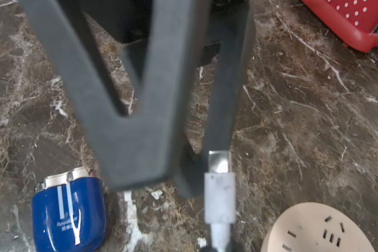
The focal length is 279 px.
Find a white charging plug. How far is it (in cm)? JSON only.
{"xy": [219, 195], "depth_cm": 9.2}
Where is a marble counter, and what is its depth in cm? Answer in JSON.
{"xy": [341, 134], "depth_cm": 36.7}
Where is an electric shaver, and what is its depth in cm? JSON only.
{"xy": [70, 220], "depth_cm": 22.8}
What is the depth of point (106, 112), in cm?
6.7
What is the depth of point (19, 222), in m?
0.25
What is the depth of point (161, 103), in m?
0.07
